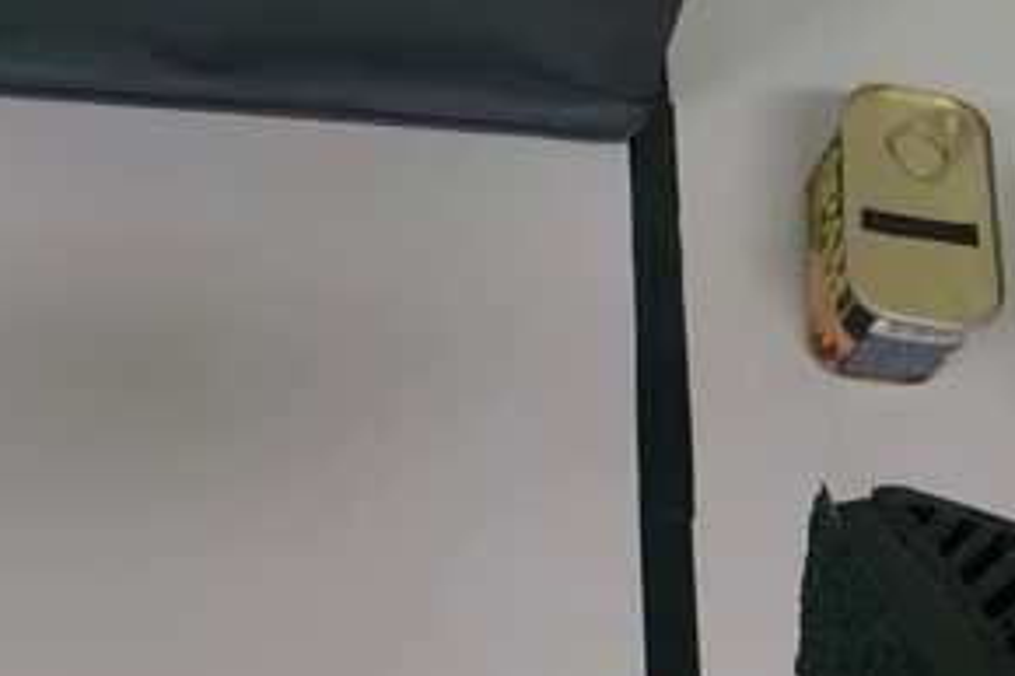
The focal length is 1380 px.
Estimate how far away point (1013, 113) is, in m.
0.57
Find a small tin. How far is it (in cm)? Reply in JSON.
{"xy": [908, 278], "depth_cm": 47.2}
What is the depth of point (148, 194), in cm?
51.7
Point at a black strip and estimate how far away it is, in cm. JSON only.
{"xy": [659, 306], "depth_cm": 51.3}
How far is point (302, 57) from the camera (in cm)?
51.5
